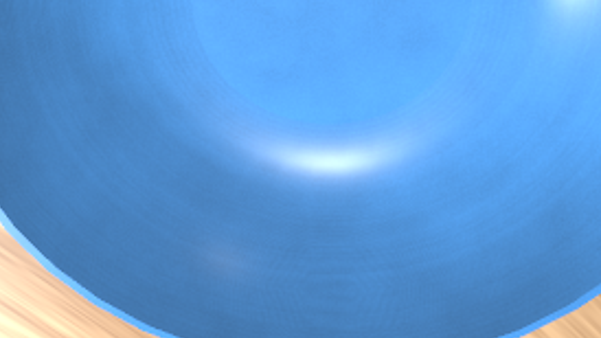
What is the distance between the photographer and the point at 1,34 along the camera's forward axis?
0.217 metres

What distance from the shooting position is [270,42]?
0.250 m

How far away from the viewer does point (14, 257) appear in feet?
1.020

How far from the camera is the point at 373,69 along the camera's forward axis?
25.4cm

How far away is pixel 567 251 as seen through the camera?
245 millimetres

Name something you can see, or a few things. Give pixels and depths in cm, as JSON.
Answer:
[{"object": "bowl", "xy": [343, 44], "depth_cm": 25.0}]
